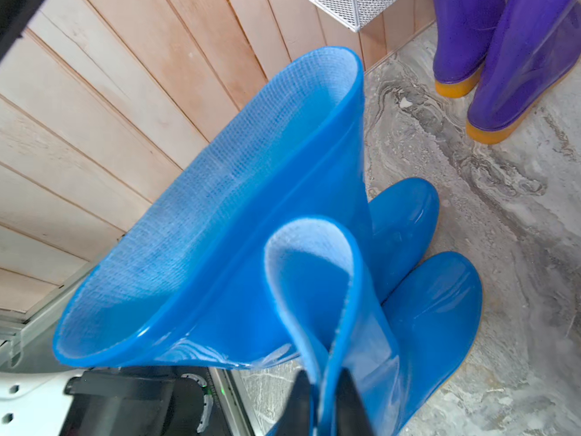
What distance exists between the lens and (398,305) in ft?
1.005

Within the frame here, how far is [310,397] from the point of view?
0.246 ft

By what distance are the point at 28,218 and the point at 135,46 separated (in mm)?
282

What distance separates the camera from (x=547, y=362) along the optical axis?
0.252 meters

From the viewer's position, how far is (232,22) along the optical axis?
426mm

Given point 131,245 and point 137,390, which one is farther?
point 137,390

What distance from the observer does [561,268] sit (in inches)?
10.94

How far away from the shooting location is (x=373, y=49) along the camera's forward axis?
539 mm

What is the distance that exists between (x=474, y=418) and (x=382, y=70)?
494 millimetres

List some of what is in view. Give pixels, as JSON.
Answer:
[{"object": "pinched blue boot", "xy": [314, 278]}]

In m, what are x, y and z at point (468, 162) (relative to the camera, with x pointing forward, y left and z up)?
(0.370, -0.240, 0.070)

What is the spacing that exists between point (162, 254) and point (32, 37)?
1.058 feet

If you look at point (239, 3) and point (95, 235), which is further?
point (95, 235)

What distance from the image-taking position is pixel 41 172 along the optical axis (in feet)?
1.450

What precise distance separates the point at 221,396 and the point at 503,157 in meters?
0.447

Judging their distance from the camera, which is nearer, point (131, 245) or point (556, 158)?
point (131, 245)

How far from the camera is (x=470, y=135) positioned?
0.378m

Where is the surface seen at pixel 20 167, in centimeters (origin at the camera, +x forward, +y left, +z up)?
(42.7, 34.5, 6.1)
